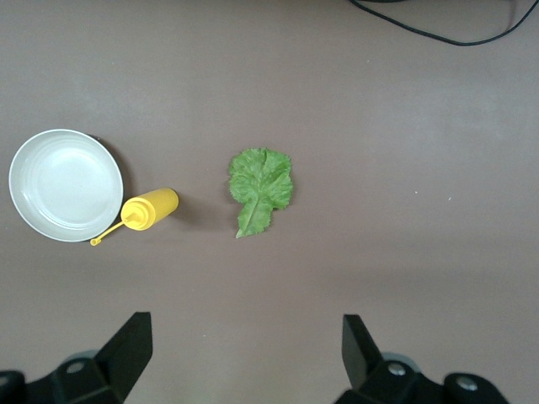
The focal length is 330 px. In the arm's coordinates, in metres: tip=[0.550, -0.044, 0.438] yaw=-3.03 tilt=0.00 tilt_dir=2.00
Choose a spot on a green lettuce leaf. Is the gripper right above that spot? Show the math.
Green lettuce leaf: at (261, 183)
Where the gripper would land: (262, 209)
Error right in the image: about -0.002 m
Error up in the image: about 0.046 m
Image right, in the arm's axes = (cos(yaw), sin(yaw)) = (cos(-3.03), sin(-3.03)) = (-0.994, -0.111)
Image up, in the arm's axes = (-sin(yaw), cos(yaw)) = (0.111, -0.994)
Move = error right * image right + error up * image up = -0.002 * (-0.994, -0.111) + 0.046 * (0.111, -0.994) = (0.007, -0.046) m
Target = tip + move = (0.550, -0.044) + (0.007, -0.046) = (0.557, -0.090) m
Distance to move = sqrt(0.007^2 + (-0.046)^2) = 0.047 m
Lined up (within 0.02 m)? 0.047 >= 0.02, so no
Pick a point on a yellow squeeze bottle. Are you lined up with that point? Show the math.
Yellow squeeze bottle: at (145, 209)
Where the gripper would land: (262, 209)
Error right in the image: about -0.160 m
Error up in the image: about 0.019 m
Image right, in the arm's axes = (cos(yaw), sin(yaw)) = (cos(-3.03), sin(-3.03)) = (-0.994, -0.111)
Image up, in the arm's axes = (-sin(yaw), cos(yaw)) = (0.111, -0.994)
Move = error right * image right + error up * image up = -0.160 * (-0.994, -0.111) + 0.019 * (0.111, -0.994) = (0.161, -0.001) m
Target = tip + move = (0.550, -0.044) + (0.161, -0.001) = (0.711, -0.045) m
Distance to move = sqrt(0.161^2 + (-0.001)^2) = 0.161 m
Lined up (within 0.02 m)? 0.161 >= 0.02, so no
